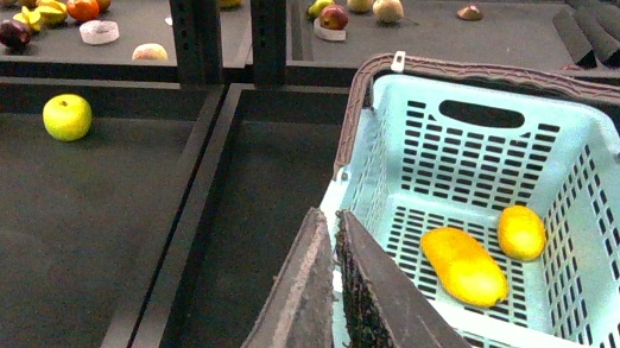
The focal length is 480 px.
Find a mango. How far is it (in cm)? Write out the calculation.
Position in the image: (462, 266)
Edge pixels: (435, 228), (492, 305)
Size in the image = √((492 - 435)² + (305 - 228)²) = 96 px
True size ≈ 10.7 cm
Distance from the camera = focal length · true size / size in the image = 480 · 10.7 / 96 = 53.5 cm
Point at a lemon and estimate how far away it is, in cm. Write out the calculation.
Position in the image: (520, 232)
Edge pixels: (522, 206), (522, 260)
Size in the image = 260 - 206 = 54 px
True size ≈ 7.1 cm
Distance from the camera = focal length · true size / size in the image = 480 · 7.1 / 54 = 63.1 cm
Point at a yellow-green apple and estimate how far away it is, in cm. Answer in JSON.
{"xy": [69, 115], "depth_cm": 83.9}
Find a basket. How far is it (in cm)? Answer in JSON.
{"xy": [602, 165], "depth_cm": 51.8}
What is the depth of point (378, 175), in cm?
62.6
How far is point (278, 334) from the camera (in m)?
0.063
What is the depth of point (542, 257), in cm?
60.3
